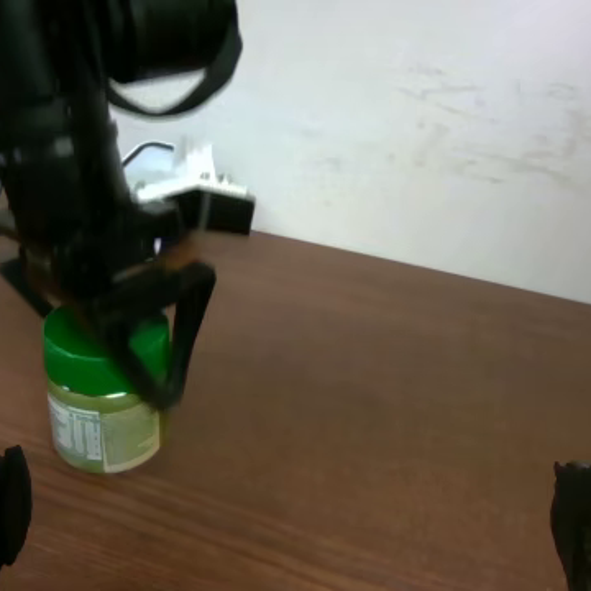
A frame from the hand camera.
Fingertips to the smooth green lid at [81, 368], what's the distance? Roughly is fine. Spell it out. one hundred ninety-four millimetres
